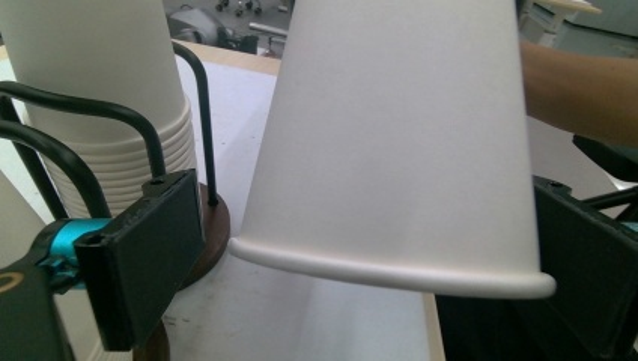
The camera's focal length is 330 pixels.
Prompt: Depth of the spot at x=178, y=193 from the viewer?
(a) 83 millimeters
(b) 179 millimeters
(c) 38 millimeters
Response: a

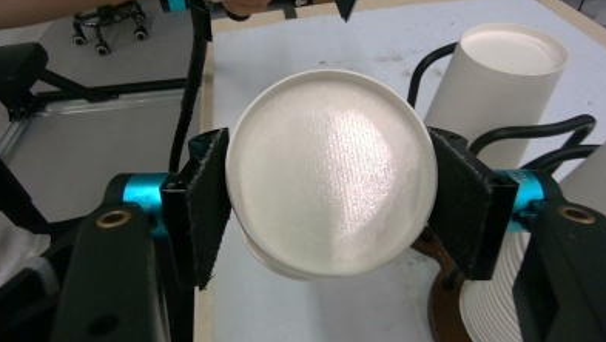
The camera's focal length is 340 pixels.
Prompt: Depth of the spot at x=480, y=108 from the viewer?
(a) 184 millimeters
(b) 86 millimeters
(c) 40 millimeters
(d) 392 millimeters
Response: a

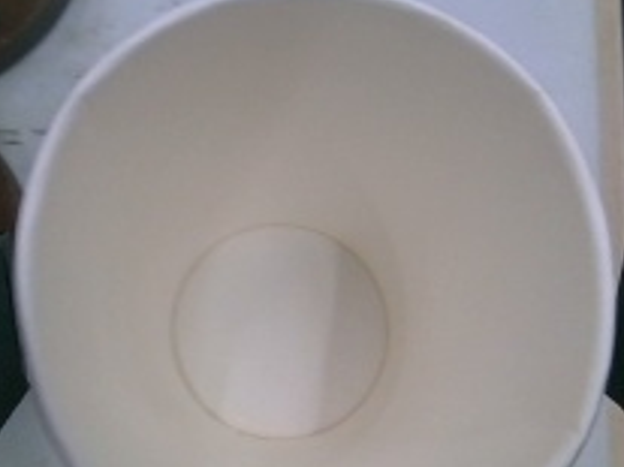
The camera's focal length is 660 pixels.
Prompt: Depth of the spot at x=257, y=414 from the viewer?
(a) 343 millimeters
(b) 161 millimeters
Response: b

